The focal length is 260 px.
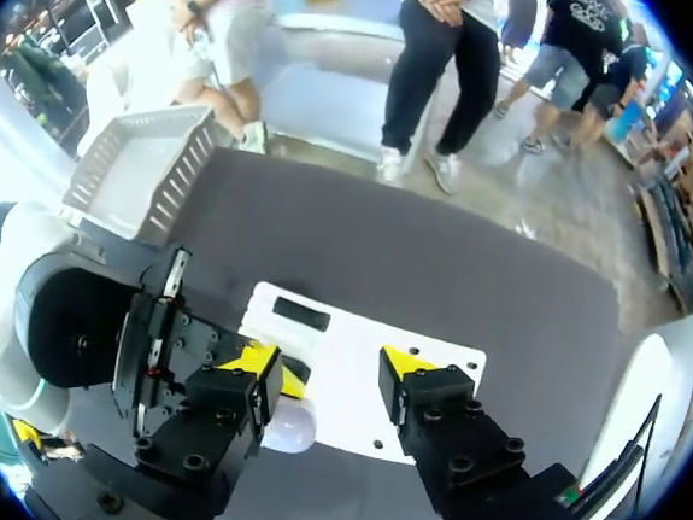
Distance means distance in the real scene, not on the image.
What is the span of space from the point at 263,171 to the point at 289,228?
0.346 feet

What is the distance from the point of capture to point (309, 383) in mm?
258

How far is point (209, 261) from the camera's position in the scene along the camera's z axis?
11.91 inches

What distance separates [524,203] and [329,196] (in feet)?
4.142

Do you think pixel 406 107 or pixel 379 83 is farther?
pixel 379 83

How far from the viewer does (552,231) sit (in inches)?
41.37

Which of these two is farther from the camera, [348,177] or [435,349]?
[348,177]

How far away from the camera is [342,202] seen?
12.96 inches

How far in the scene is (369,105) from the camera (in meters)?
1.304

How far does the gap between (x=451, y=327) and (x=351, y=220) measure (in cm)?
18.2

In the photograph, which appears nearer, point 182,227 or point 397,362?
point 397,362

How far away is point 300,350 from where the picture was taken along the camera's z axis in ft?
0.884

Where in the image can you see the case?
(287,428)

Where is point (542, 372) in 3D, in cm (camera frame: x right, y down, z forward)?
(27.8, 15.8, 25.4)

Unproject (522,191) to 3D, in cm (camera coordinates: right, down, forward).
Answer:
(96.6, -37.4, 112.1)

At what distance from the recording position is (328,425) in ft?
0.798

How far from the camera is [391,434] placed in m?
0.238

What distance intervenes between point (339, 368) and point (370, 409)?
6.0cm
